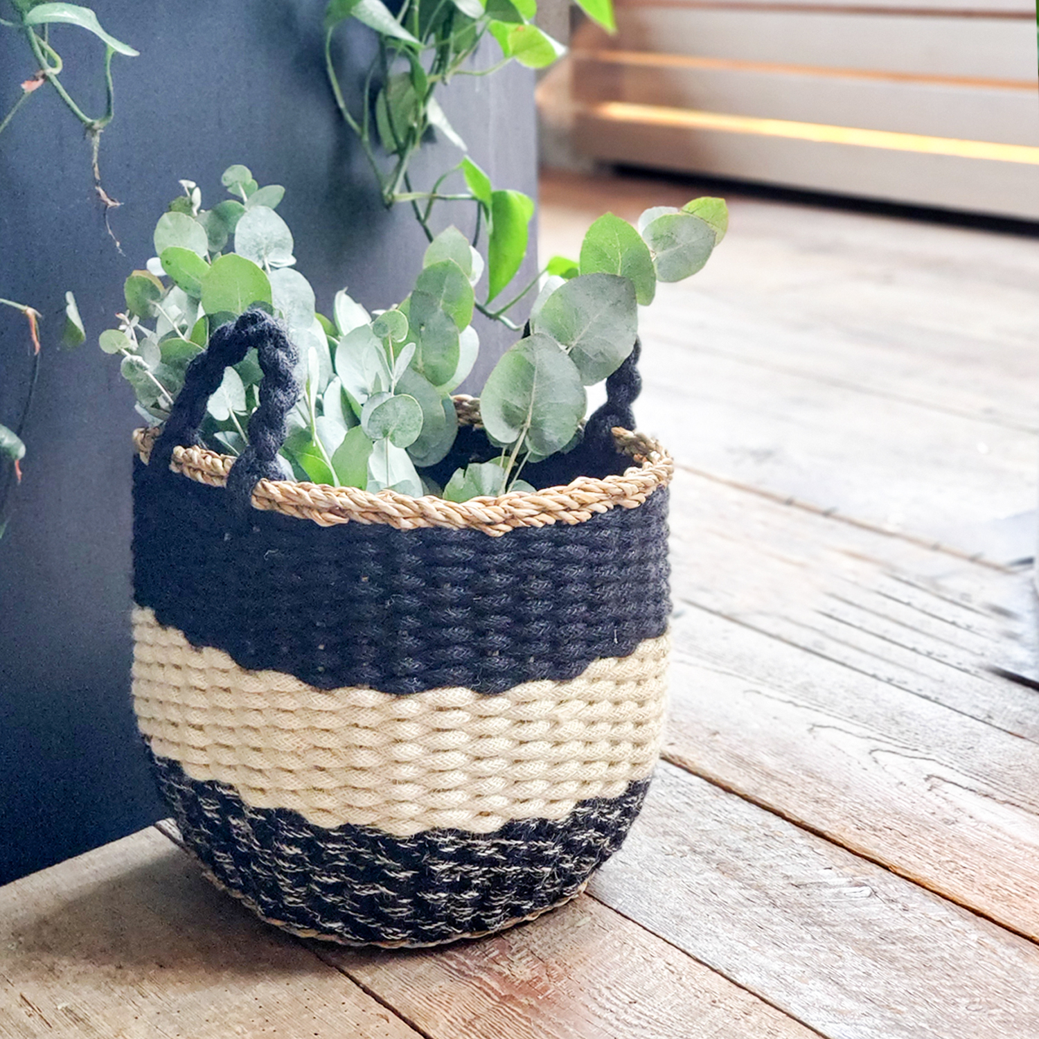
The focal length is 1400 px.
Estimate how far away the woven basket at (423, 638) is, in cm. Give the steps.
Edge pixels: (269, 314), (269, 922)
Physical span ≈ 31.7 cm
Span in the image = 922 − 314 = 608 px
Distance from the camera = focal length × physical span ÷ span in the image = 1400 × 31.7 ÷ 608 = 73.0 cm
